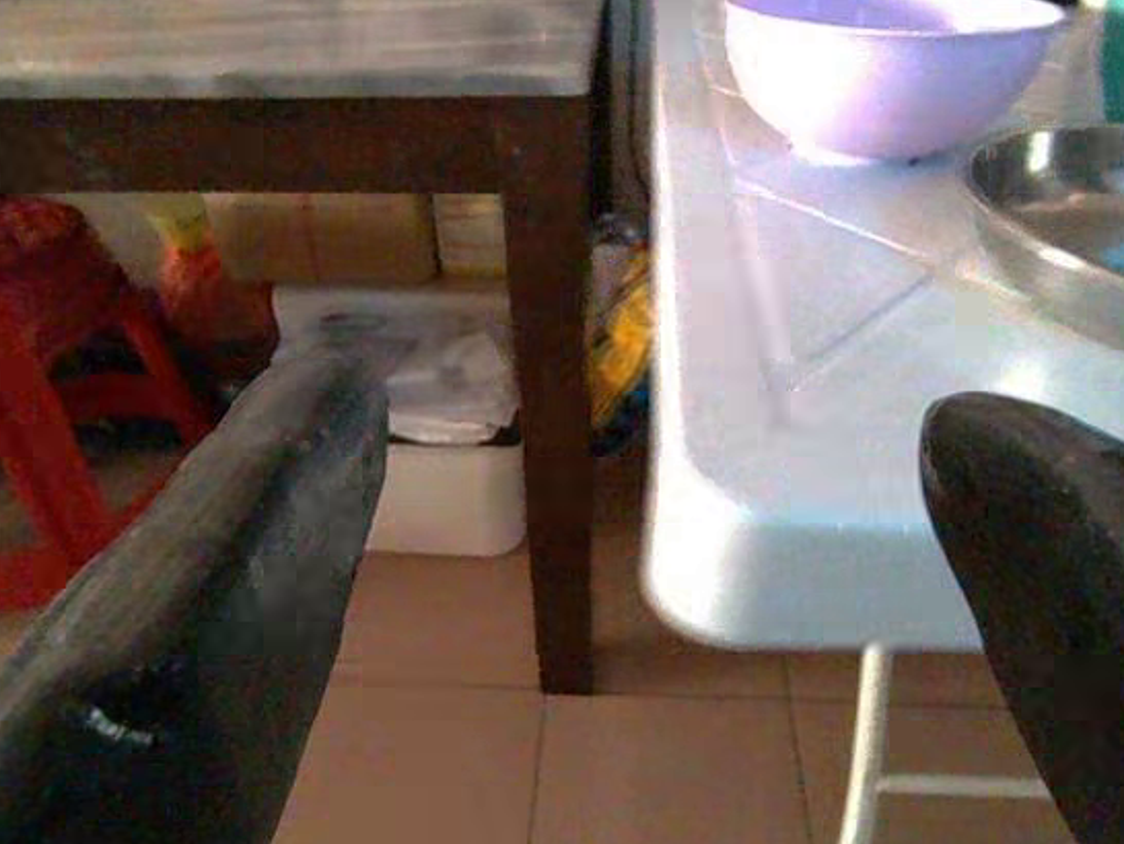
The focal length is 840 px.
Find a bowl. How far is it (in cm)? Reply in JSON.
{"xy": [894, 60], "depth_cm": 31.4}
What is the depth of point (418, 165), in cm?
58.5
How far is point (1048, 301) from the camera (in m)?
0.242
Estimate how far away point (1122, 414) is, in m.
0.210
